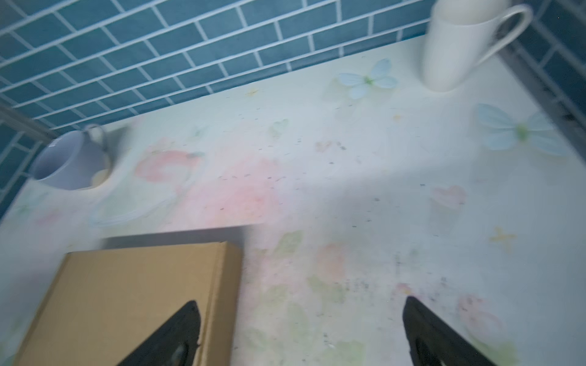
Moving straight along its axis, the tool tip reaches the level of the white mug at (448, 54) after 0.30 meters.
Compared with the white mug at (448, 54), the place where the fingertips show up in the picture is lower.
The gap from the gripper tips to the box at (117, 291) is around 0.30 meters.
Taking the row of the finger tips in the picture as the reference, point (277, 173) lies above it.
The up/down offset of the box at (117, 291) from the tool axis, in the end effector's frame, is 0.14 meters down.
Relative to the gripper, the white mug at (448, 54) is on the right.
